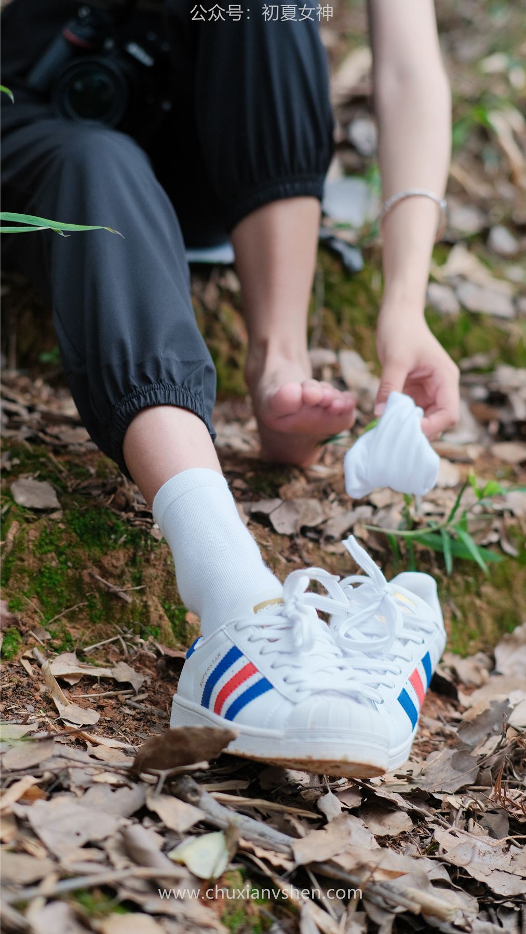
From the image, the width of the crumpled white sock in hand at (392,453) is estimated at 89 mm.
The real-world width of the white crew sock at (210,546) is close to 66 mm.
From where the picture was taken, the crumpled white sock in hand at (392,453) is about 1094 mm away.
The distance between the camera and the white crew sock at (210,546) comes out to 904 mm.
